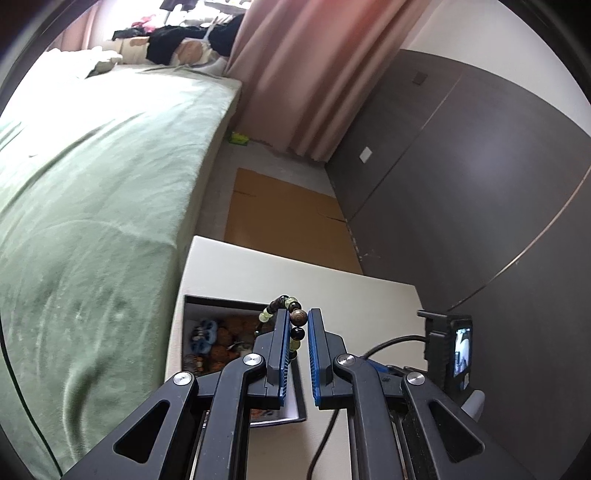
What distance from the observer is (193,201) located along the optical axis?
391mm

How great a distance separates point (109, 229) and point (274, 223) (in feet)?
2.733

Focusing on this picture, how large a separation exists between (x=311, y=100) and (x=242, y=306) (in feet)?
4.654

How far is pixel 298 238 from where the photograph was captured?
3.415 ft

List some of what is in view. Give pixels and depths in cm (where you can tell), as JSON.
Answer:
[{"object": "black jewelry box", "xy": [207, 307], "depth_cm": 19.1}, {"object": "green bed", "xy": [92, 185]}, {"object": "dark wardrobe wall", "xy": [462, 185], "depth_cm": 64.0}]

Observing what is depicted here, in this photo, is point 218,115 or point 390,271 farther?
point 390,271

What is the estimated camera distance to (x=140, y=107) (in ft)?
1.446

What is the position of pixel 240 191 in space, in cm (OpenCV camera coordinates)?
(-28.4, -32.4, 107.4)

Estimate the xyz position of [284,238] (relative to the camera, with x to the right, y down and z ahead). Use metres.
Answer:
(-0.057, -0.079, 1.003)

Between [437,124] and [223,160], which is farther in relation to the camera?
[223,160]

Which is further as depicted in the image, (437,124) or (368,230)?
(368,230)

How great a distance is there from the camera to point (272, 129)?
1330 millimetres

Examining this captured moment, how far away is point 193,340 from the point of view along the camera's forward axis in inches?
7.36

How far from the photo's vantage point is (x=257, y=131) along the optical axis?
134.7 cm

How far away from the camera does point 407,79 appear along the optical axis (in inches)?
35.31

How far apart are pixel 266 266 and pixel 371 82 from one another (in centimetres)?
150.0

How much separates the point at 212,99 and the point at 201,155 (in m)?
0.460

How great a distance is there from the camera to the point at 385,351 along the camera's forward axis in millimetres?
307
